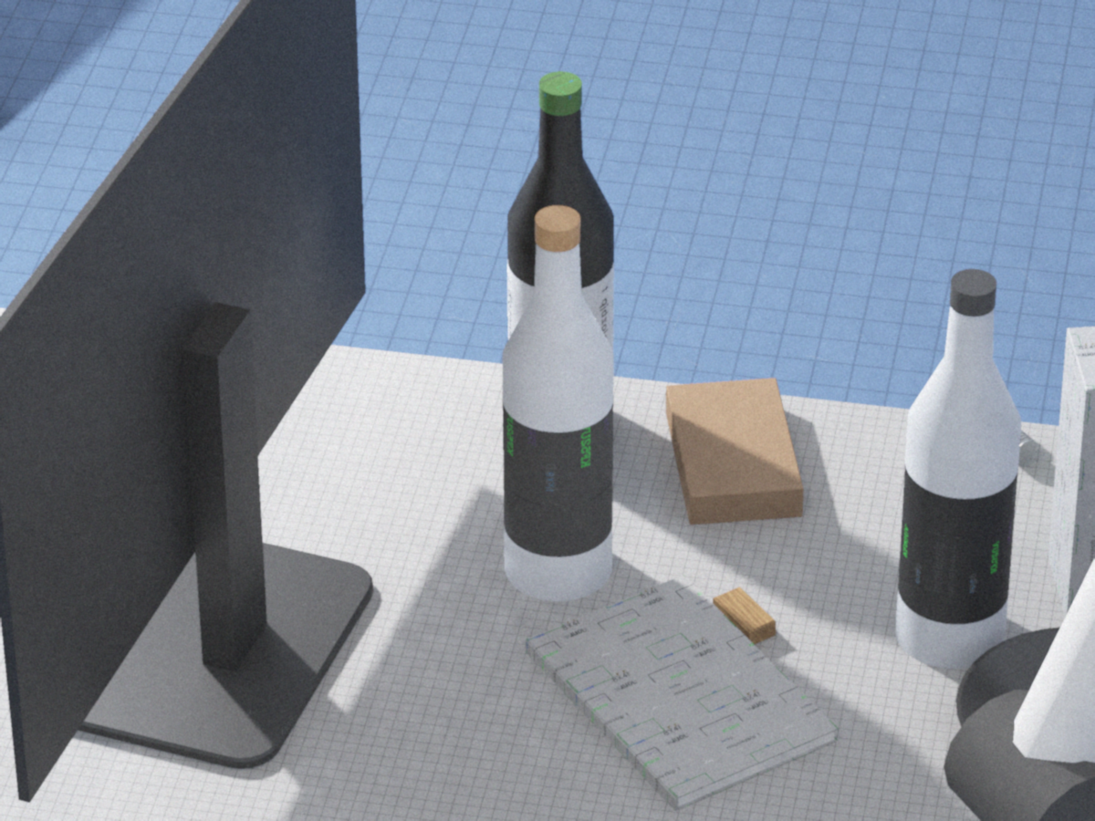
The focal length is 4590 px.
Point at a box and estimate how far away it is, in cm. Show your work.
Pixel: (734, 452)
Opposite edges: (675, 455), (792, 446)
Span in the image = sqrt((792 - 675)^2 + (455 - 446)^2) = 117 px
Actual span ≈ 8.5 cm
Distance from the camera = focal length * actual span / span in the image = 4590 * 8.5 / 117 = 333.5 cm
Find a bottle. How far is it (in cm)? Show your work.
Pixel: (557, 428)
Opposite edges: (503, 403), (612, 403)
Span in the image = 612 - 503 = 109 px
Actual span ≈ 7.5 cm
Distance from the camera = focal length * actual span / span in the image = 4590 * 7.5 / 109 = 315.8 cm
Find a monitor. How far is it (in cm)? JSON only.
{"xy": [183, 410], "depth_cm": 300.8}
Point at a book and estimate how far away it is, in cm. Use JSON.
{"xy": [681, 691], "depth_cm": 311.6}
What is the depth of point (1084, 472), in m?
3.110
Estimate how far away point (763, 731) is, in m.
3.084
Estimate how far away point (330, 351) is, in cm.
343.9
